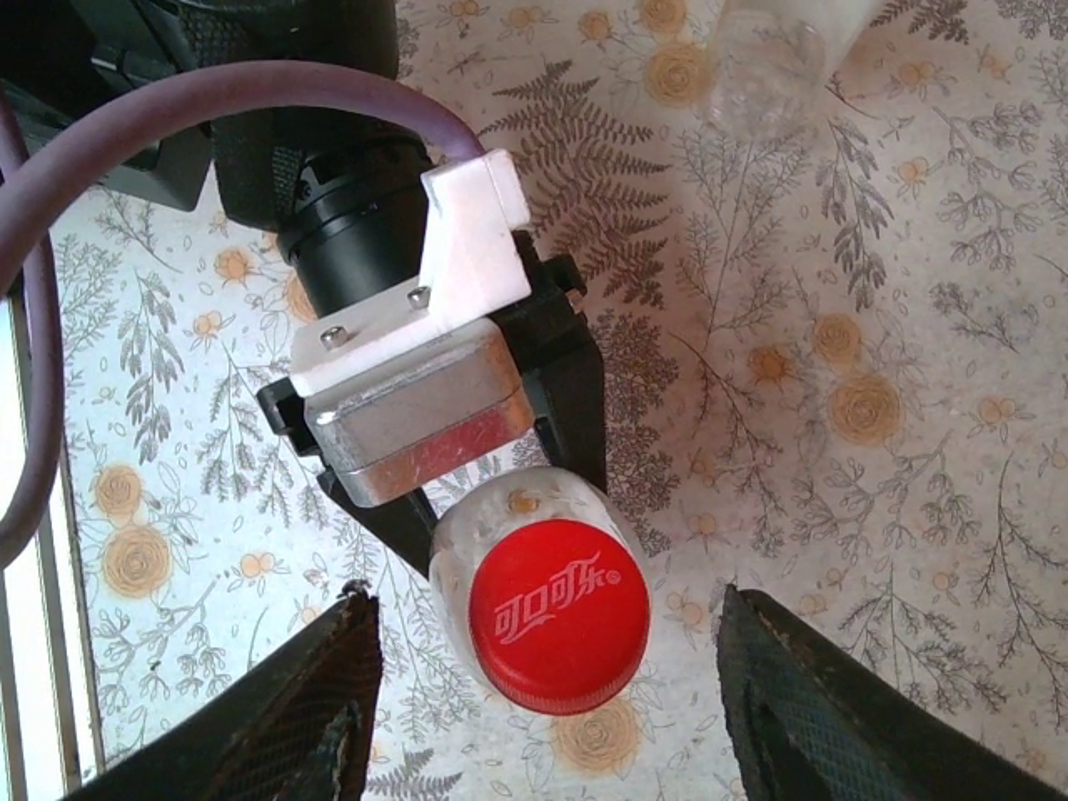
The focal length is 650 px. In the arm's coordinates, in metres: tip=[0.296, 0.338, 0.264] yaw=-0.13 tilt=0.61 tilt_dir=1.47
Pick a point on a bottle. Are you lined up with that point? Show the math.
Bottle: at (558, 571)
Spot straight below the gripper: (553, 588)
Gap right in the image ≈ 0.001 m
Gap up in the image ≈ 0.003 m
Image right, in the arm's axes = (cos(yaw), sin(yaw)) = (cos(-0.13), sin(-0.13)) = (0.992, -0.130)
Image up, in the arm's axes = (-sin(yaw), cos(yaw)) = (0.130, 0.992)
Move = gap right × image right + gap up × image up = 0.001 × (0.992, -0.130) + 0.003 × (0.130, 0.992) = (0.001, 0.003) m
Target = tip + move = (0.296, 0.338) + (0.001, 0.003) = (0.297, 0.341) m
Length of the move = √(0.001² + 0.003²) = 0.003 m
Lined up (within 0.02 m)? 0.003 < 0.02, so yes
